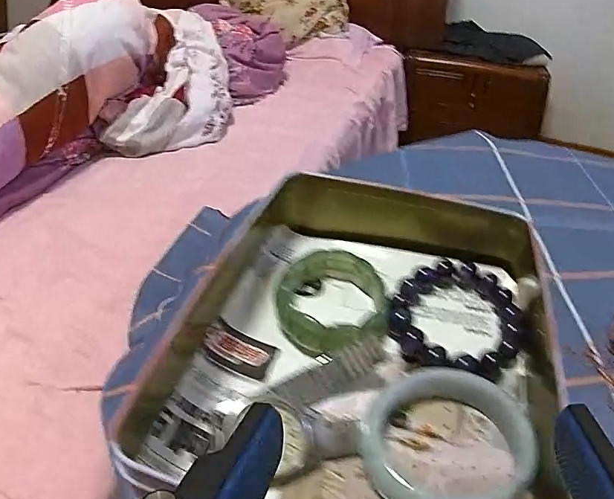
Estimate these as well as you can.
How far is the point at (x=465, y=442) from where the picture was taken?
[A] 17.3 centimeters
[B] 11.0 centimeters
[C] 27.4 centimeters
[A] 17.3 centimeters
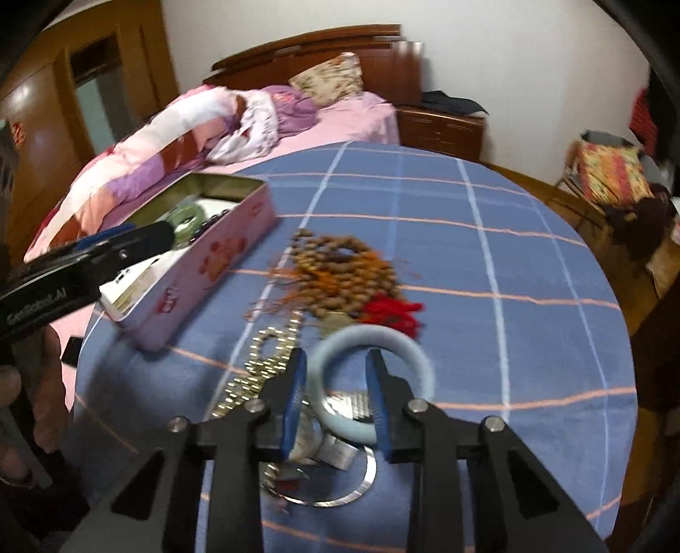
How far is the point at (x=483, y=371) from where the picture was taken?
[A] 9.9 centimeters
[B] 28.5 centimeters
[C] 20.0 centimeters
[D] 14.0 centimeters
[D] 14.0 centimeters
